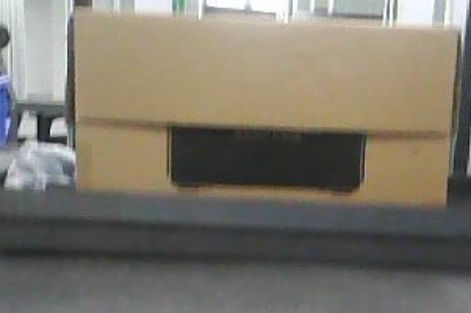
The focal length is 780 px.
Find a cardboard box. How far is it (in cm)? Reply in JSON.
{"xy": [310, 111], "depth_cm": 95.0}
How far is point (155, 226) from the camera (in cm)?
95.4
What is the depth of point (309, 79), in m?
0.943
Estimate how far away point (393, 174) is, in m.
0.975
